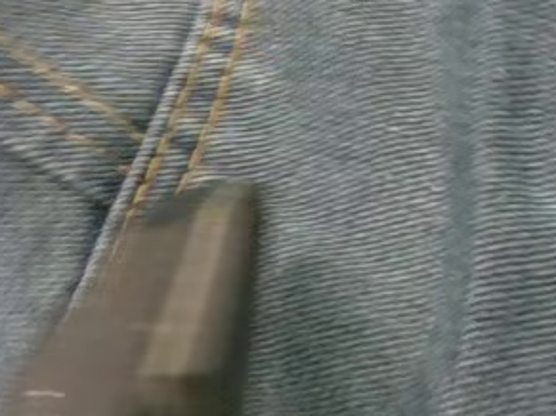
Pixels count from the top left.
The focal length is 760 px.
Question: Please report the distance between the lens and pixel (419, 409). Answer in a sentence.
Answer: Pixel (419, 409) is at a depth of 0.098 m.

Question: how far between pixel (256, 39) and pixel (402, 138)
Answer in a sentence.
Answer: A straight line from pixel (256, 39) to pixel (402, 138) would be 0.030 m long.

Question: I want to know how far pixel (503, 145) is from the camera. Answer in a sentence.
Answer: From the viewpoint of this photo, pixel (503, 145) is 0.106 m away.

